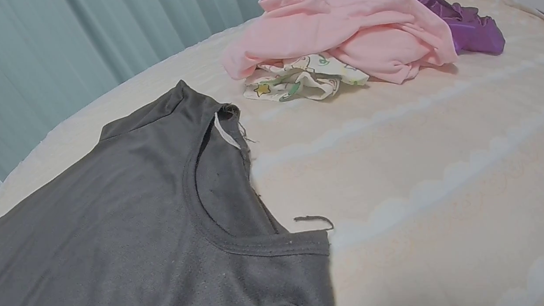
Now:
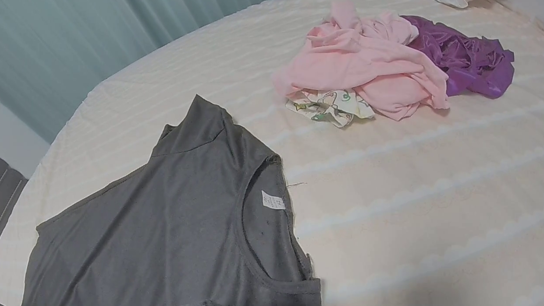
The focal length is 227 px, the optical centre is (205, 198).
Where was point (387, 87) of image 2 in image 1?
[376, 42]
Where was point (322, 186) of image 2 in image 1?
[314, 177]
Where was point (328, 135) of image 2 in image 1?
[309, 111]
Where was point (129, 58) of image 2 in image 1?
[93, 99]
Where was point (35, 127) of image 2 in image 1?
out of view
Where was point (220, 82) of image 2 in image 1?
hidden
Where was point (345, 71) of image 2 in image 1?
[315, 32]
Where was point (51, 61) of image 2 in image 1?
[15, 102]
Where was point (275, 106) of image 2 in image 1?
[229, 99]
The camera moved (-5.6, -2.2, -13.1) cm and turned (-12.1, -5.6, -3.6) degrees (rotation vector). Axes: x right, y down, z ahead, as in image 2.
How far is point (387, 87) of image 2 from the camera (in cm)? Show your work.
Match in image 1: (376, 42)
Lens distortion: too large to triangulate
Depth ≈ 24.5 cm
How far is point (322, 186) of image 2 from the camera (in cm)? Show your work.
Match in image 1: (314, 177)
Lens distortion: too large to triangulate
Depth ≈ 26.1 cm
